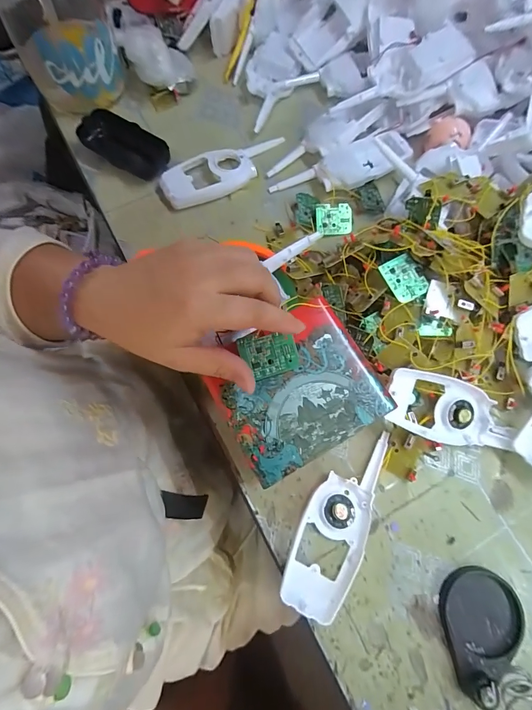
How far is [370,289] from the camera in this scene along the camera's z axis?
342 mm

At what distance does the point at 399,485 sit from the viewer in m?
0.334

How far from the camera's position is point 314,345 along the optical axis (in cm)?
27.5

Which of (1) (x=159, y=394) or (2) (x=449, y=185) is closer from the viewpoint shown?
(2) (x=449, y=185)

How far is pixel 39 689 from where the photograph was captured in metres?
0.174

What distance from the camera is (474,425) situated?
0.337 meters

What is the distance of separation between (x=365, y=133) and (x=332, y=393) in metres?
0.347

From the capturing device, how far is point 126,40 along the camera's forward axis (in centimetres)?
45.3

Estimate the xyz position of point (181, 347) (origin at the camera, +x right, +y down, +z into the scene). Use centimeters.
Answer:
(-5.5, -0.5, 22.9)

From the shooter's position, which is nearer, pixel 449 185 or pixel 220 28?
pixel 449 185

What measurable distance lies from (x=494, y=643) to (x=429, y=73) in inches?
22.26

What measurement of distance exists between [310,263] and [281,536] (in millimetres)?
283

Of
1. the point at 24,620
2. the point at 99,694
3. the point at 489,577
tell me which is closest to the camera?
the point at 24,620

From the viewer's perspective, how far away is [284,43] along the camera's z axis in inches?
18.23

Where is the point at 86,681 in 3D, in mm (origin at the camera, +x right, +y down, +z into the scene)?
(-103, 187, 201)

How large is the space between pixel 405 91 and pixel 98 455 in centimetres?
49.8

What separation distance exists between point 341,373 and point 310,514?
0.140 metres

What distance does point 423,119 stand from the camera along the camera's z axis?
16.71 inches

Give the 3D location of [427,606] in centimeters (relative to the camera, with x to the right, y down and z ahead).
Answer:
(14.0, 21.9, 30.4)

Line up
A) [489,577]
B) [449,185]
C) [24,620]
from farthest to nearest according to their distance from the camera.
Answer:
1. [449,185]
2. [489,577]
3. [24,620]

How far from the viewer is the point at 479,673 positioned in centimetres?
28.0

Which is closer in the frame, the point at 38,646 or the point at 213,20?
the point at 38,646

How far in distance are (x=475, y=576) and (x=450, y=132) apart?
454mm
